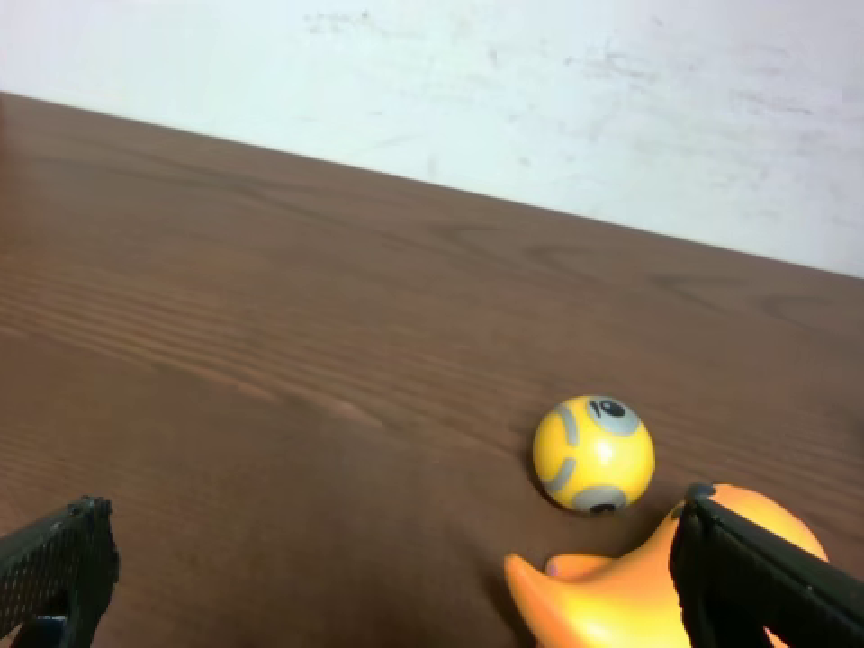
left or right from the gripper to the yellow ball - right
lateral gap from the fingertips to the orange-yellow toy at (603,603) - 8 cm to the right
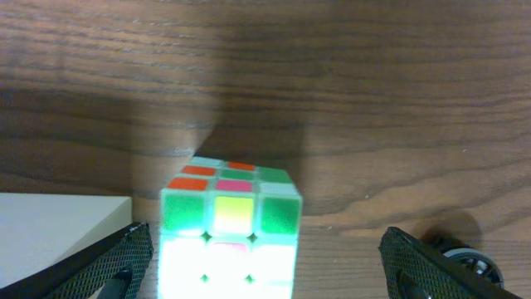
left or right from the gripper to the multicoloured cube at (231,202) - left
